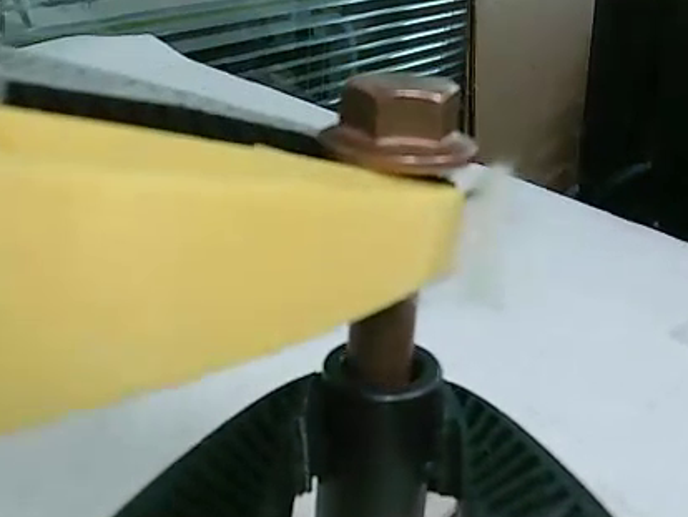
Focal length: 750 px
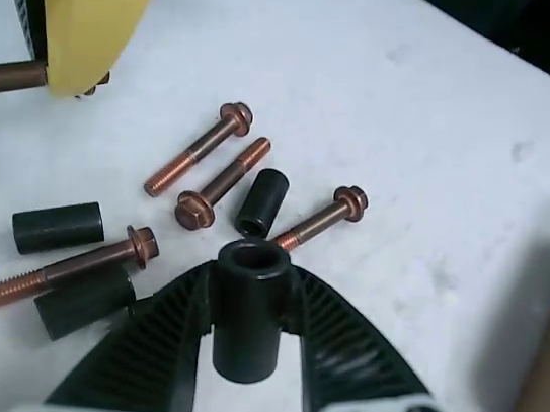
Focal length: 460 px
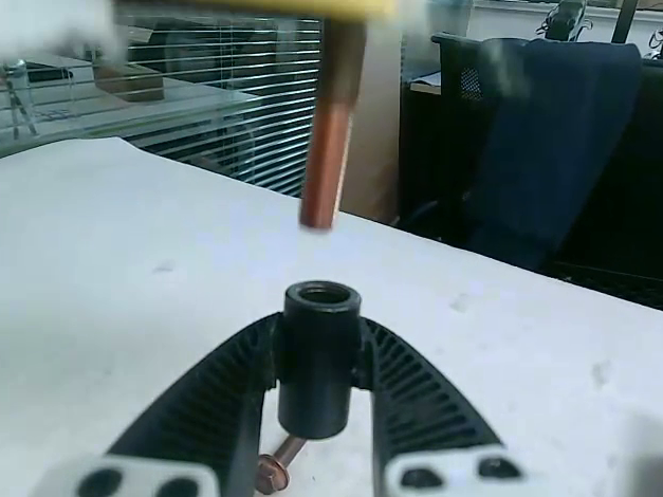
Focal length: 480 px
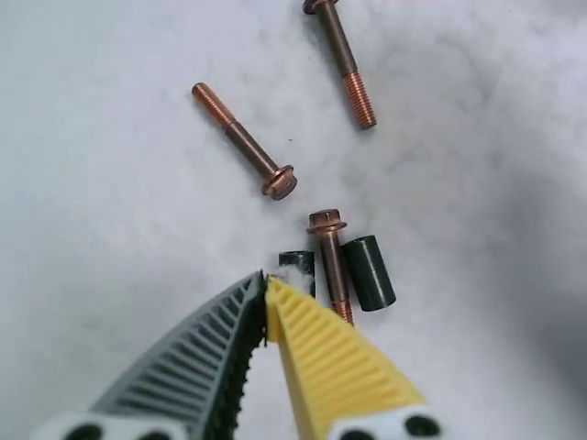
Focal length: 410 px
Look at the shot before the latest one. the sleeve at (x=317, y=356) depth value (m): 0.116
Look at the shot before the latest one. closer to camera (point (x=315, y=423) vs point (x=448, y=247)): point (x=315, y=423)
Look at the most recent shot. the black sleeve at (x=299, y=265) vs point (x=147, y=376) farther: black sleeve at (x=299, y=265)
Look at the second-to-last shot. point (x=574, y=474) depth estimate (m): 0.270
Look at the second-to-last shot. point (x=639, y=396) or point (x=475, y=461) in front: point (x=475, y=461)
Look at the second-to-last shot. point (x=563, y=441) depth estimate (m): 0.292
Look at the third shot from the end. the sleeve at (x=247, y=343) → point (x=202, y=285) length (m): 0.021
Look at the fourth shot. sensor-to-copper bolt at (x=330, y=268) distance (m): 0.207
